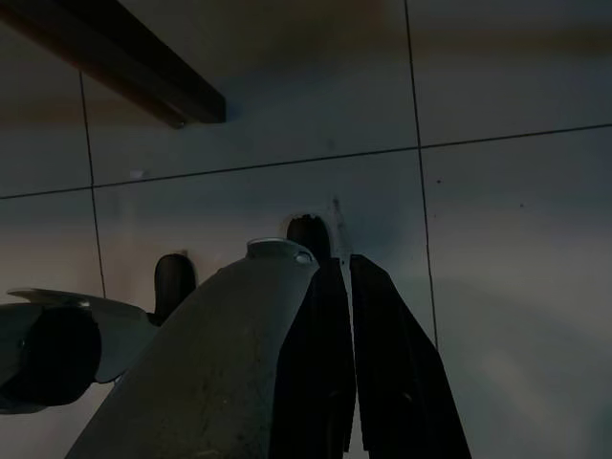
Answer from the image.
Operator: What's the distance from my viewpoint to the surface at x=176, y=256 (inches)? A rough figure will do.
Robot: 26 inches
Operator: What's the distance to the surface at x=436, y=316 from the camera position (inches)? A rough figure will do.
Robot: 24 inches
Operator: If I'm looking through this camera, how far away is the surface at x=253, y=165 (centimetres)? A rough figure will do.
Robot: 65 centimetres
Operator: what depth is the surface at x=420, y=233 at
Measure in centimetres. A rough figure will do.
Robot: 62 centimetres
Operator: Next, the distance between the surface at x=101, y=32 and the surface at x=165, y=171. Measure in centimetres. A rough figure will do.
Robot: 34 centimetres
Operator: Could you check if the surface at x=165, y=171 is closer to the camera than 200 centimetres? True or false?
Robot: True
